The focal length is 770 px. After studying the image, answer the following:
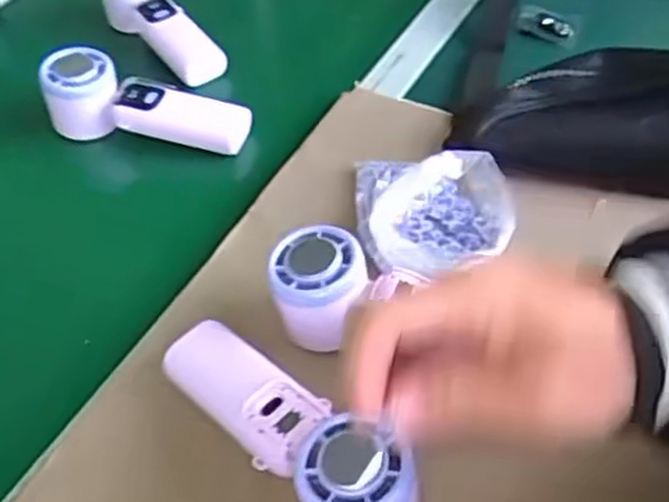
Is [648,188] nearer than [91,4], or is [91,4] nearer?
[648,188]

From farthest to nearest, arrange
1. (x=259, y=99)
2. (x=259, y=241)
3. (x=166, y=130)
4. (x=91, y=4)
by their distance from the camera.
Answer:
1. (x=259, y=99)
2. (x=91, y=4)
3. (x=166, y=130)
4. (x=259, y=241)

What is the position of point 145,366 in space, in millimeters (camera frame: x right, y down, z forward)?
(-111, 67, 459)

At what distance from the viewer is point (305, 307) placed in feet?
1.411

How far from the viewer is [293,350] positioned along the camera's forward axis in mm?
475

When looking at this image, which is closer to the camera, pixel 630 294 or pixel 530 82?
pixel 630 294

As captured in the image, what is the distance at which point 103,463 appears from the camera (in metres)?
0.417

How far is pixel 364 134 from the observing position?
0.608 m

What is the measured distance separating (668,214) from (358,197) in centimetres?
21.6

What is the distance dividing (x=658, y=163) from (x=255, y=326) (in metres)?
0.295

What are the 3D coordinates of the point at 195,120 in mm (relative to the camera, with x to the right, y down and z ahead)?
(-109, -102, 605)

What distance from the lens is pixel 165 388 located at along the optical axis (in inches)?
17.24

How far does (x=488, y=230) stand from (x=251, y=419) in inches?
8.07

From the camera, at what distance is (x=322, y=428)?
378 mm

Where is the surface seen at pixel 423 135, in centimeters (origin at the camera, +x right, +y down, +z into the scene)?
(7.0, -9.2, 61.1)

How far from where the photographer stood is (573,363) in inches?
11.28

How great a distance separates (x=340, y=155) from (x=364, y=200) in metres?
0.080

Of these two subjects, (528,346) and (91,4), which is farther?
(91,4)

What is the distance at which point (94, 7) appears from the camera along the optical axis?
0.800m

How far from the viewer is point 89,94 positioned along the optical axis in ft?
1.969

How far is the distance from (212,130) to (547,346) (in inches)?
15.01

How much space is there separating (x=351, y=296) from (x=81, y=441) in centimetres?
16.7

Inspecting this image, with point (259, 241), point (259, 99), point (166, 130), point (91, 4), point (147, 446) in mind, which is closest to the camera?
point (147, 446)
